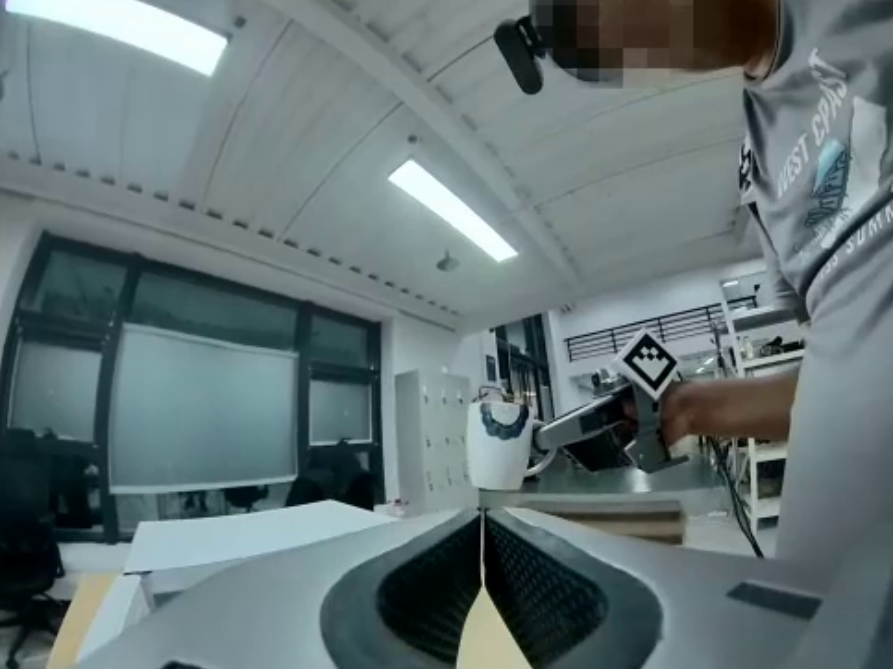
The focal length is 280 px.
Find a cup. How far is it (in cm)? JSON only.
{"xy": [501, 442], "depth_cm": 28.9}
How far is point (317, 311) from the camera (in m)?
2.814
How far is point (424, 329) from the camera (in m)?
3.716
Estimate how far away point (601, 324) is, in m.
6.481
